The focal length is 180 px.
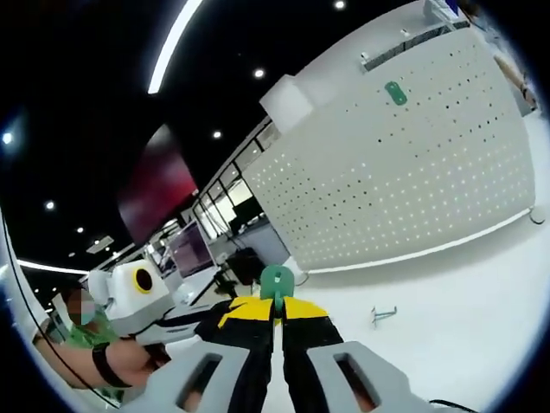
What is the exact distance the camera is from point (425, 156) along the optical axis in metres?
0.23

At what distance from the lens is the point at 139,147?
2664mm

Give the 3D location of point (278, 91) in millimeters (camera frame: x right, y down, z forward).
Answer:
(43, -1880, 2562)

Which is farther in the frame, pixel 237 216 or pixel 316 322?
pixel 237 216

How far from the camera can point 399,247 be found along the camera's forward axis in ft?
1.07

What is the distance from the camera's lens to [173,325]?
124 mm

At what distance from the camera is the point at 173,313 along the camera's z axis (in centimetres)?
14.3

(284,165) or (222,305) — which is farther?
(284,165)

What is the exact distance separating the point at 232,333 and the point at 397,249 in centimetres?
39.9

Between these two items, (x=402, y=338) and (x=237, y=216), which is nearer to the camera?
(x=402, y=338)

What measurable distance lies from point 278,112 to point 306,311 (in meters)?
3.10

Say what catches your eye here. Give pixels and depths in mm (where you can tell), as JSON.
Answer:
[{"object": "spare wire hook", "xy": [385, 314]}, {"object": "pegboard", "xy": [405, 172], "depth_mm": 268}, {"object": "small green plate", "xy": [277, 280], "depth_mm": 129}, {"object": "table", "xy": [449, 293]}]

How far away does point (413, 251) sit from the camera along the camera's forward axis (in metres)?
0.31

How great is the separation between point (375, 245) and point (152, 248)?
6767 mm

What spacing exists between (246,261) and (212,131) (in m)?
2.80

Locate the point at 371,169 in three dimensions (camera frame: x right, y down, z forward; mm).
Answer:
(183, -72, 310)

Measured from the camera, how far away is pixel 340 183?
0.36 metres

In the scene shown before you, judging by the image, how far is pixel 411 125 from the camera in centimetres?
22.5
